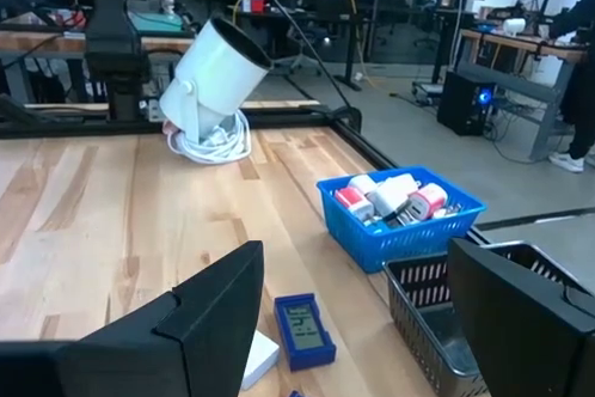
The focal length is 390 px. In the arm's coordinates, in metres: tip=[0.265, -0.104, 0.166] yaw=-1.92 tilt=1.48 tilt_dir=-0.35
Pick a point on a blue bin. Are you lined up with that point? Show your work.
Blue bin: at (419, 239)
Where the gripper would land if lowered straight down: below the image
Offset right in the image ~ 0.087 m
Offset up in the image ~ 0.236 m
Image right, in the arm's axes = (cos(yaw), sin(yaw)) = (cos(-1.92), sin(-1.92)) = (-0.342, -0.940)
Image up, in the arm's axes = (-sin(yaw), cos(yaw)) = (0.940, -0.342)
Move = offset right * image right + offset up * image up = 0.087 * (-0.342, -0.940) + 0.236 * (0.940, -0.342) = (0.192, -0.162) m
New position = tip + move = (0.265, -0.104) + (0.192, -0.162) = (0.457, -0.266) m
Distance to move = sqrt(0.192**2 + (-0.162)**2) = 0.251 m
Lined up (within 0.02 m)? 0.251 >= 0.02, so no
